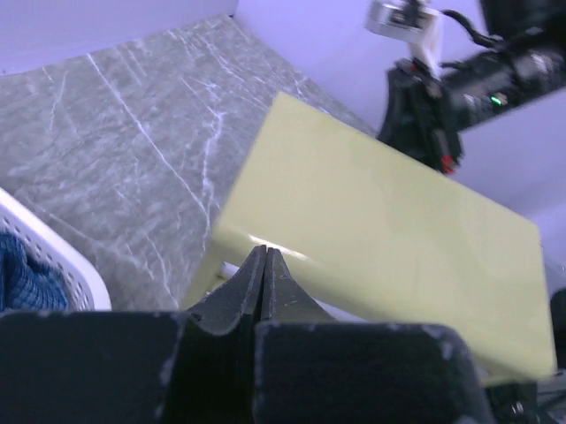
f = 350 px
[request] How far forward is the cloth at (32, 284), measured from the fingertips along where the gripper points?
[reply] approx. 1.9in
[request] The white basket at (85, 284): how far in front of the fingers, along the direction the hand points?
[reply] approx. 1.6in
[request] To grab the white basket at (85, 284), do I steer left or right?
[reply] left
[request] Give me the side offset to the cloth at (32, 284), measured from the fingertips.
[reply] 7.8in to the left
